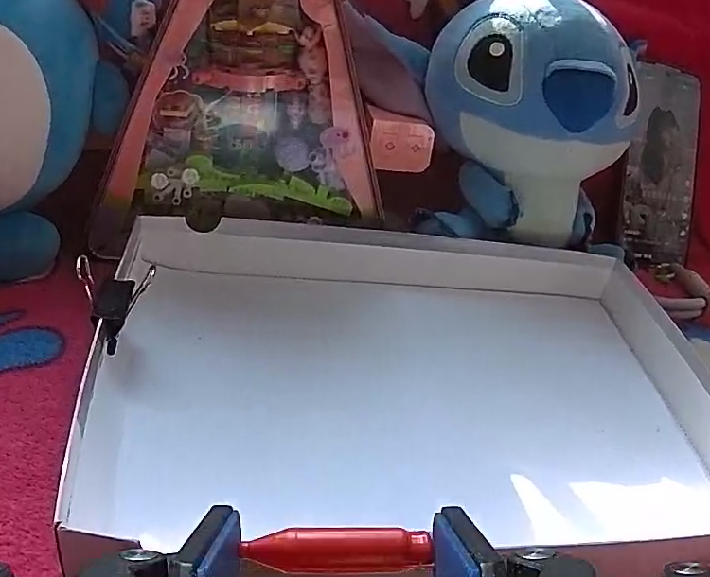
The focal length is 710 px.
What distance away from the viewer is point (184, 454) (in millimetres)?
274

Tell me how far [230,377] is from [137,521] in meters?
0.096

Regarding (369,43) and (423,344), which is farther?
(369,43)

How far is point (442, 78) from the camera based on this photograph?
410mm

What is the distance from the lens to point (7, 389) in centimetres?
28.7

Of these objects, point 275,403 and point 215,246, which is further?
point 215,246

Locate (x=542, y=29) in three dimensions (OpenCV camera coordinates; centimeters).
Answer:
(10.8, -15.1, 38.1)

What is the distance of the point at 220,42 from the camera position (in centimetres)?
37.0

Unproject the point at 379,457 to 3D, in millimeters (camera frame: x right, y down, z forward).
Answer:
(10, 71, 294)

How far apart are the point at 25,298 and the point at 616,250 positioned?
0.374 meters

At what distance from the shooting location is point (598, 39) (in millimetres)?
387

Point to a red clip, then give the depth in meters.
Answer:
[336,547], 0.145 meters

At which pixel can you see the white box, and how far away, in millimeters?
(670, 340), 373 millimeters

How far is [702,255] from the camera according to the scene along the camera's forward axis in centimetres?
55.2

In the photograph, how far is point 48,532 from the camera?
0.754 feet

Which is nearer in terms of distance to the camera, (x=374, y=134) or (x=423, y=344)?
(x=423, y=344)

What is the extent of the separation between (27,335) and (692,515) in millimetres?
332

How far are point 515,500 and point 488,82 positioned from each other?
23.6cm

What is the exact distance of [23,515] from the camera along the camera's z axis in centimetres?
23.3
